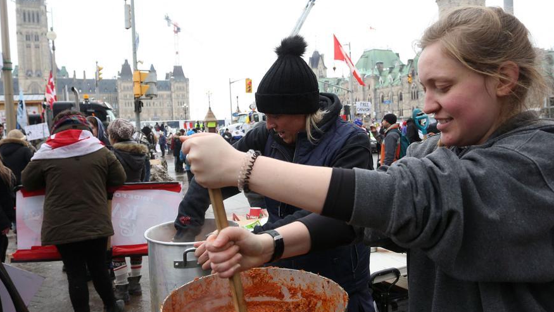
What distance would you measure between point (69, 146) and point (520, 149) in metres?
4.21

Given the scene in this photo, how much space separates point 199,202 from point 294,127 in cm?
78

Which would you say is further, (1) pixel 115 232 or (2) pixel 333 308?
(1) pixel 115 232

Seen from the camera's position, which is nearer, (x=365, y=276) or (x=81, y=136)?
(x=365, y=276)

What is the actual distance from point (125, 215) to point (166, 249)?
2.60 metres

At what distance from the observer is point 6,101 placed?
1069 cm

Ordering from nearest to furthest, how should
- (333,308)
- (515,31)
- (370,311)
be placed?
(515,31)
(333,308)
(370,311)

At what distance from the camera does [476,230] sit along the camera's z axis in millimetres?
970

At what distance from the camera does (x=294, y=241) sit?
1572mm

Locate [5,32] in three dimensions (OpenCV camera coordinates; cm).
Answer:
(-622, -281, 1020)

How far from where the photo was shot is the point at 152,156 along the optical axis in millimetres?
15027

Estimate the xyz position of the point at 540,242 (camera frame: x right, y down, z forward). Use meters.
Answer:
(0.61, 0.20, 1.01)

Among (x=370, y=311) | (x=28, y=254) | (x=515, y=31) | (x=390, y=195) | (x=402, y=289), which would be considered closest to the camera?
(x=390, y=195)

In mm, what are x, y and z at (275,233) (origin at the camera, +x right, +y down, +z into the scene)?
(-5, 273, 1536)

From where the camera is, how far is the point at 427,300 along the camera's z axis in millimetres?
1281

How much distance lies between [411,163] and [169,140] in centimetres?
3497

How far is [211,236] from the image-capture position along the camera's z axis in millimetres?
1473

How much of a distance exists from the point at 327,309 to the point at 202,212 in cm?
124

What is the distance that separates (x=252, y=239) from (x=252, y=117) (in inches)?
1800

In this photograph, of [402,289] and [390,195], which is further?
[402,289]

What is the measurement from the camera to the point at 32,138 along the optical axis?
982cm

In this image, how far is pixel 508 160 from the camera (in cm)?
100

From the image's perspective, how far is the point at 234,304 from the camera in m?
1.45
